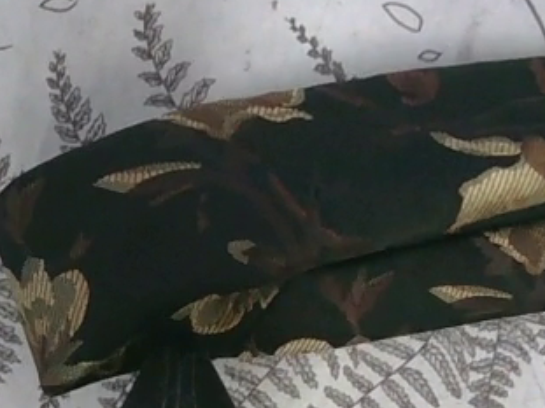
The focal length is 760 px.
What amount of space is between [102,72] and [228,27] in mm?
26

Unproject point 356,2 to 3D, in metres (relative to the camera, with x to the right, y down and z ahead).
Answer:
(0.016, -0.039, 0.153)

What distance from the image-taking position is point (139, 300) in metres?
0.124

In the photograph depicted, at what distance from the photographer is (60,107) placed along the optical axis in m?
0.146

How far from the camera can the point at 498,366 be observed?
15.9 centimetres

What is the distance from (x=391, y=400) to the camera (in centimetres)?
15.6

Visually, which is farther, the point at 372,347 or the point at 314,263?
the point at 372,347

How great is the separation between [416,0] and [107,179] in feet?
0.232

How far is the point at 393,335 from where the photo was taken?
0.149 m

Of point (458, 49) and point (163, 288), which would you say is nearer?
point (163, 288)

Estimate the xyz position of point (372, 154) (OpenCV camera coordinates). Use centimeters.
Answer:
(1.7, -0.8, 13.7)

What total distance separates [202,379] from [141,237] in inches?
1.04

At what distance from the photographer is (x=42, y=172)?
13.4cm

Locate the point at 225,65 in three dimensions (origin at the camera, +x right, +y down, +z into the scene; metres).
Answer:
(-0.010, -0.027, 0.150)

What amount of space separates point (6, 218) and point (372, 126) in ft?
0.224

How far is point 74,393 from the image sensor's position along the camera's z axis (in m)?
0.146

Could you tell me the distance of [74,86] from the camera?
0.479 ft

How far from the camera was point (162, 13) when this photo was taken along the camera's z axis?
14.8cm

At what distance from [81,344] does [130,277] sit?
0.046 ft

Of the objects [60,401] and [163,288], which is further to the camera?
[60,401]
